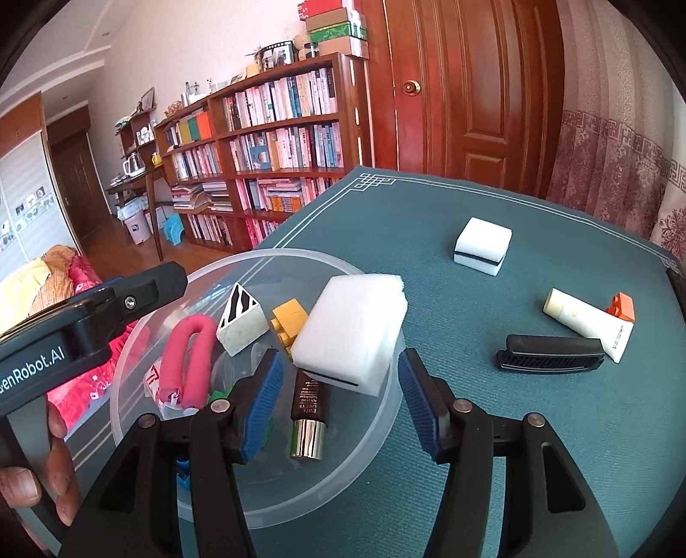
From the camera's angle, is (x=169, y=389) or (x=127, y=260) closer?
(x=169, y=389)

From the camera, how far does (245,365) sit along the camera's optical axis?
184mm

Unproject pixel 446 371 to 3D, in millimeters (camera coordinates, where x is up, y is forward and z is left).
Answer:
(-58, 163, -74)

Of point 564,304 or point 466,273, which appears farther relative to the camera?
point 466,273

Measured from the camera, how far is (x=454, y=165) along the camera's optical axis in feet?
3.068

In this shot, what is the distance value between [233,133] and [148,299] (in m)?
1.429

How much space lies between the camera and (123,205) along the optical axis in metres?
2.112

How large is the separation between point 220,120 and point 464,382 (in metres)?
1.590

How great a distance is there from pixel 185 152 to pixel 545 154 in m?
2.098

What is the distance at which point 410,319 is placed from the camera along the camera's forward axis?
0.665 ft

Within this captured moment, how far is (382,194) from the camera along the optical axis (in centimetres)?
39.6

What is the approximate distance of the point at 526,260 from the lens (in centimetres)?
23.7

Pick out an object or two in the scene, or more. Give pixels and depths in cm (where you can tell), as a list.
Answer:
- dark cosmetic tube (308, 416): 13.3 cm
- cream tube (588, 322)
- orange brick (622, 307)
- white sponge (352, 331): 12.0 cm
- pink foam roll (201, 361): 14.9 cm
- clear plastic bowl (300, 258)

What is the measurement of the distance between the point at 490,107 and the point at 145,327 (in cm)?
117.0

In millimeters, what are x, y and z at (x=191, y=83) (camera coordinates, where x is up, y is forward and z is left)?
(1423, 1210, 1036)

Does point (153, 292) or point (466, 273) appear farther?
point (466, 273)

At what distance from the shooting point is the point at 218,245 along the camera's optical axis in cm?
184.1

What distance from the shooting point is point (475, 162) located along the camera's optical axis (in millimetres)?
886
